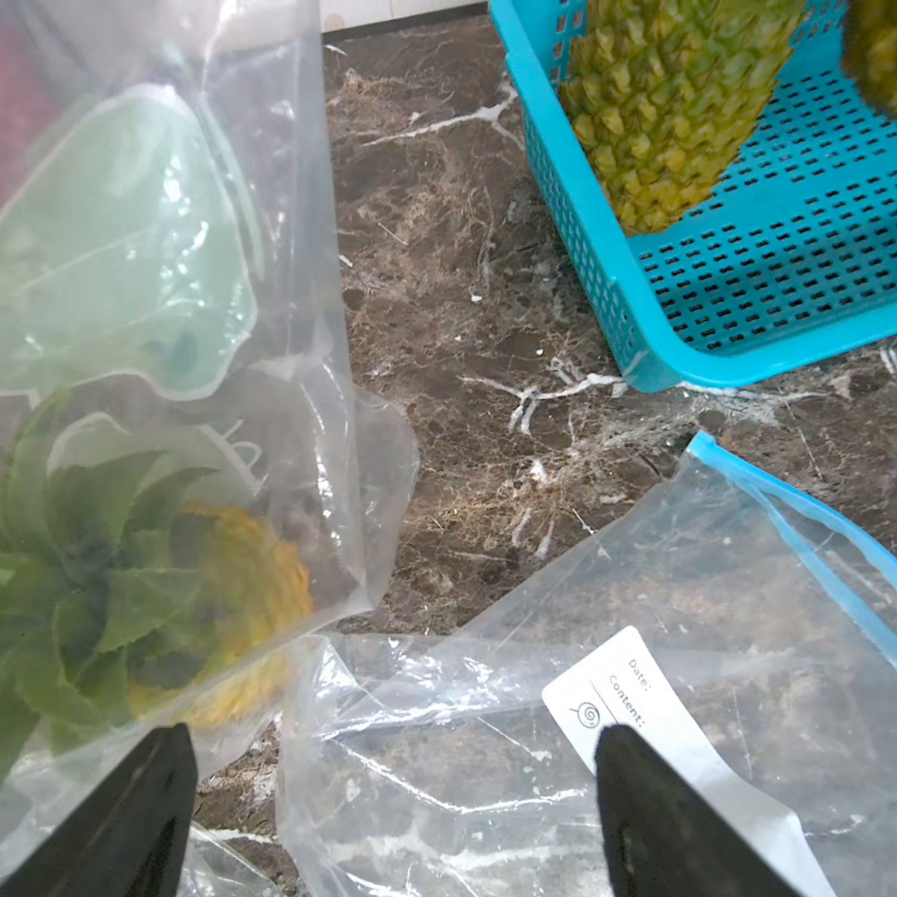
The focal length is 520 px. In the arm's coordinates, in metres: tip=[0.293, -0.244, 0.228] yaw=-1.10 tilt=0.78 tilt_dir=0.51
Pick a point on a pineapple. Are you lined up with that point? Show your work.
Pineapple: at (675, 66)
Where the gripper would land if it went straight down: (404, 676)
Error right in the image ≈ 0.137 m
Error up in the image ≈ 0.266 m
Image right, in the arm's axes = (cos(yaw), sin(yaw)) = (cos(-1.10), sin(-1.10)) = (0.454, -0.891)
Image up, in the arm's axes = (-sin(yaw), cos(yaw)) = (0.891, 0.454)
Move = error right · image right + error up · image up = 0.137 · (0.454, -0.891) + 0.266 · (0.891, 0.454) = (0.299, -0.001) m
New position = tip + move = (0.293, -0.244) + (0.299, -0.001) = (0.592, -0.245) m
Length of the move = √(0.299² + (-0.001)²) = 0.299 m
Lined up (within 0.02 m)? 0.299 ≥ 0.02, so no
